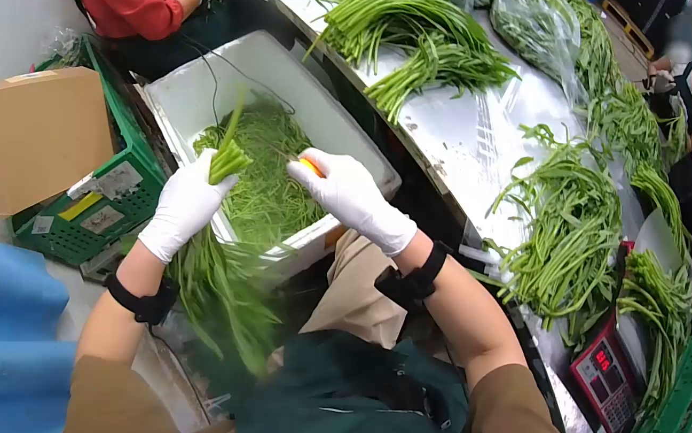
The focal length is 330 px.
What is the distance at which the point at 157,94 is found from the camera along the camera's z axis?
790 millimetres

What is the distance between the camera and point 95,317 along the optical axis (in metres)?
0.293

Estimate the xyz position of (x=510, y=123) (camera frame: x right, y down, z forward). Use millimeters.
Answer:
(371, -192, 634)

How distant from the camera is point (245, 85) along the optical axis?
3.459ft

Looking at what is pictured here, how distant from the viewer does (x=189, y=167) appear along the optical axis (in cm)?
37.6

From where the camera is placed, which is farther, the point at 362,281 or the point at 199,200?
the point at 362,281

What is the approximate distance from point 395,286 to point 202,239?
273 mm

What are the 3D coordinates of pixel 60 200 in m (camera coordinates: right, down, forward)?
(-0.611, -0.029, 0.512)

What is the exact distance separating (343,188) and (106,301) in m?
0.318

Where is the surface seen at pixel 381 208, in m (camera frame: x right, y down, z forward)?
(0.042, -0.009, 0.381)

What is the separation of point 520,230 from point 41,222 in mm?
1006

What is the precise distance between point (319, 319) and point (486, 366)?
31.0 cm

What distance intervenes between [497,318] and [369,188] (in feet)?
0.733

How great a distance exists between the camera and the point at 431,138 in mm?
598

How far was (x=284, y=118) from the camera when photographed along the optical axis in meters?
1.132

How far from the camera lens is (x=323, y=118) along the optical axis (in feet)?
2.903

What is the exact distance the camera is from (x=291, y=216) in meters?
1.014

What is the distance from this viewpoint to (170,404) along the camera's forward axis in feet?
2.708

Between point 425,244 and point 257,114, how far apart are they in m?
0.968
